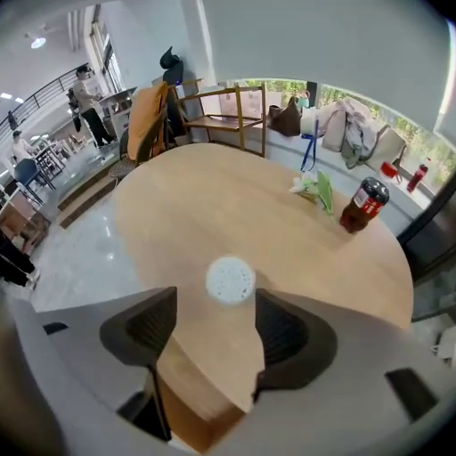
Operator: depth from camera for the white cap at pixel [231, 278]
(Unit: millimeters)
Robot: 158 millimeters
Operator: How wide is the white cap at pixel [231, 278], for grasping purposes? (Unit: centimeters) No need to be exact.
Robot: 6 centimeters
